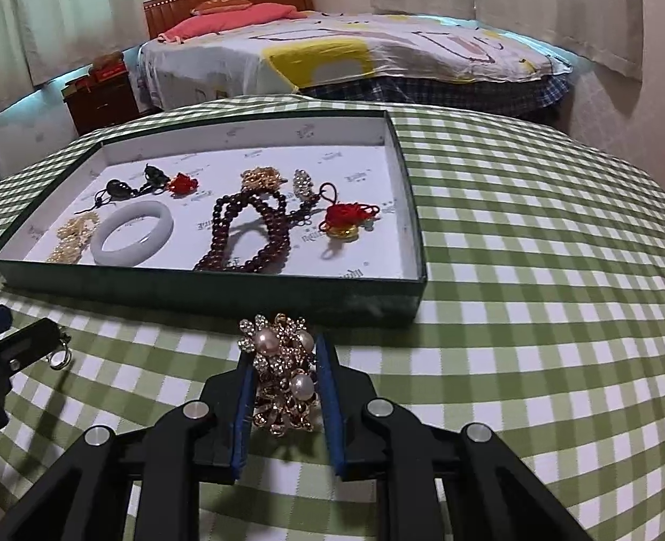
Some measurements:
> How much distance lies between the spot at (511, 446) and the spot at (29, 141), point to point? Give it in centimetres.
Roughly 282.9 centimetres.
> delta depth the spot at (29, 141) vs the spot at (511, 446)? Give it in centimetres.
Estimated 135.8 centimetres.
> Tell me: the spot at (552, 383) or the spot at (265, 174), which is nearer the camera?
Closer: the spot at (552, 383)
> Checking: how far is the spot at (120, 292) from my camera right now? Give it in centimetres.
Around 15.6 centimetres.
